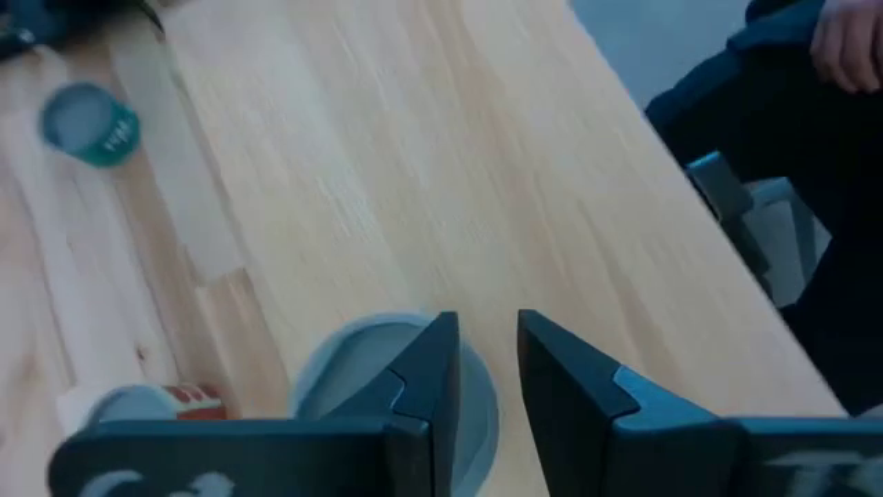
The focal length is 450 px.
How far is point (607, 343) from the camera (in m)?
0.191
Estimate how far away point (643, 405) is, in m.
0.062
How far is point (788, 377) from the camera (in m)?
0.183
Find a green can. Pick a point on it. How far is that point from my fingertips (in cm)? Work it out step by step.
Where the fingertips would meet: pixel (487, 330), depth ≈ 11.0 cm
Green can: pixel (90, 126), depth ≈ 36.7 cm
Ahead = object depth − fingertip depth = 36.7 − 11.0 = 25.7 cm
Right of the fingertips ≈ -30.6 cm
Down from the fingertips ≈ -12.4 cm
Straight-line distance = √(ahead² + right² + down²) = √(25.7² + (-30.6)² + (-12.4)²) = 41.8 cm
